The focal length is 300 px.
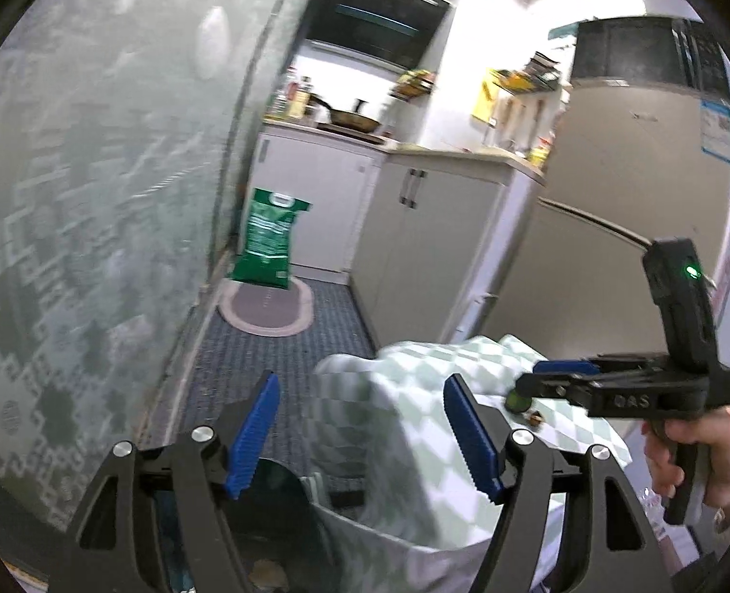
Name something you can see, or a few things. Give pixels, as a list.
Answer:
- dark bin (266, 510)
- small dark green scrap (517, 401)

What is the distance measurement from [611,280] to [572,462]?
0.430 metres

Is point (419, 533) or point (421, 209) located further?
point (421, 209)

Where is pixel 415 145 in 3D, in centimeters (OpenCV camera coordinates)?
(23.0, -68.0, 118.7)

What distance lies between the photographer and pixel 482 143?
1281 mm

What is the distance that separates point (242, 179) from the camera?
47.96 inches

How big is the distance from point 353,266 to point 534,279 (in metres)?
1.052

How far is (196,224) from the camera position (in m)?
0.617

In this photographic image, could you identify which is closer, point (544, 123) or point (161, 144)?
point (161, 144)

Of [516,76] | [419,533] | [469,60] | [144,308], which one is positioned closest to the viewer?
[419,533]

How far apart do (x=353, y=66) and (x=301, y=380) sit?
1743 mm

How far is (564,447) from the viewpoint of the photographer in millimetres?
215

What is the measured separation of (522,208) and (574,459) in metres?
0.621

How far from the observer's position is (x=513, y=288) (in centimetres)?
56.4

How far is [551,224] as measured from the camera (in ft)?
1.555

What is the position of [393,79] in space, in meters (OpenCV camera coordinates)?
(0.182, -1.354, 1.472)

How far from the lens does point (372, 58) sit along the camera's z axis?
53.60 inches

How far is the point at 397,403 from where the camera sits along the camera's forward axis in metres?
0.212
